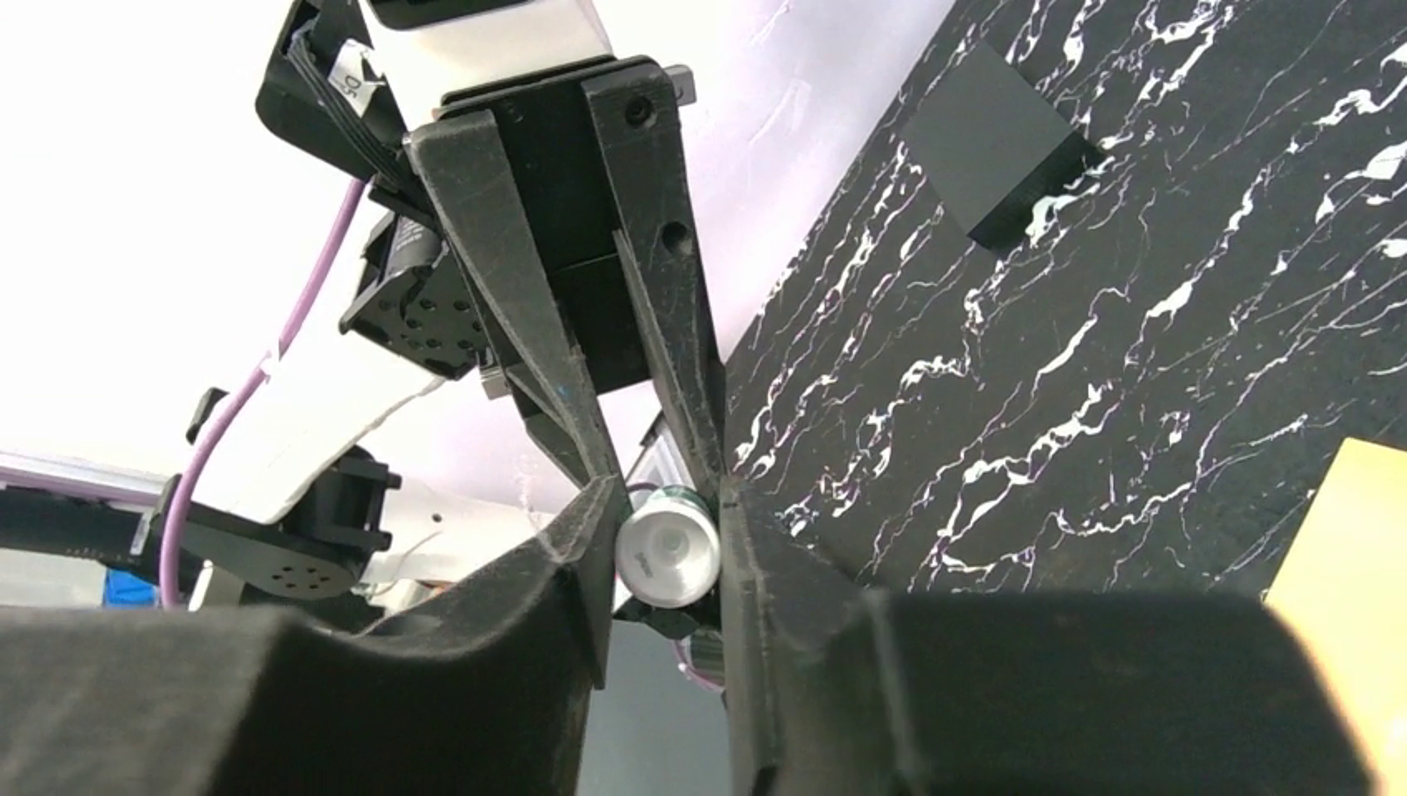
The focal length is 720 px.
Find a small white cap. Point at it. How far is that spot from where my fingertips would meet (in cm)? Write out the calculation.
Where the fingertips would meet: at (666, 490), depth ≈ 14.9 cm
Small white cap: at (666, 539), depth ≈ 15.1 cm
Forward = object depth - fingertip depth = 15.1 - 14.9 = 0.2 cm
Right of the fingertips ≈ 0.0 cm
Down from the fingertips ≈ 1.0 cm
Total distance = √(forward² + right² + down²) = √(0.2² + 0.0² + 1.0²) = 1.0 cm
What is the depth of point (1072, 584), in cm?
42.7
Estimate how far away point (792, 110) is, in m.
0.735
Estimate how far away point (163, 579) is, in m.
0.396
